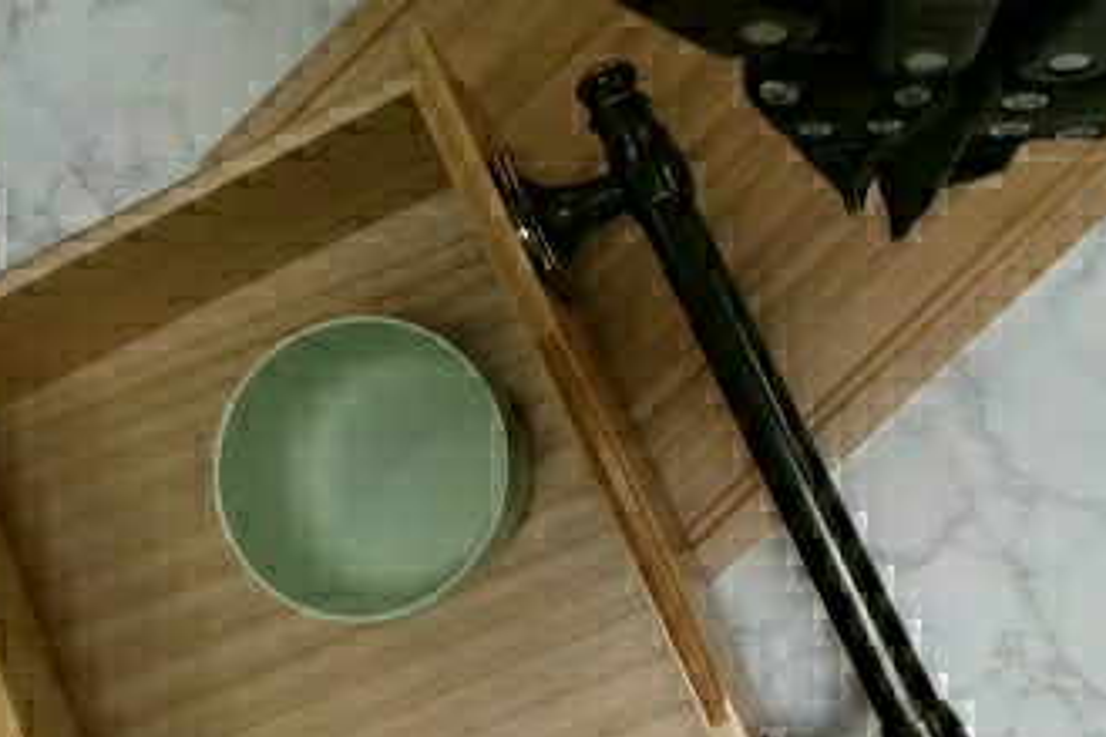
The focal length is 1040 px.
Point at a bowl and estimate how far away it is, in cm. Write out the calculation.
Pixel: (371, 445)
Edges: (254, 577), (468, 363)
Apparent size = sqrt((468 - 254)**2 + (577 - 363)**2) = 303 px
True size ~ 11.5 cm
Depth = focal length * true size / apparent size = 1040 * 11.5 / 303 = 39.5 cm
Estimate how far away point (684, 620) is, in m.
0.335
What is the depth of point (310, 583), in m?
0.404
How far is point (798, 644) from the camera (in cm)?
44.1
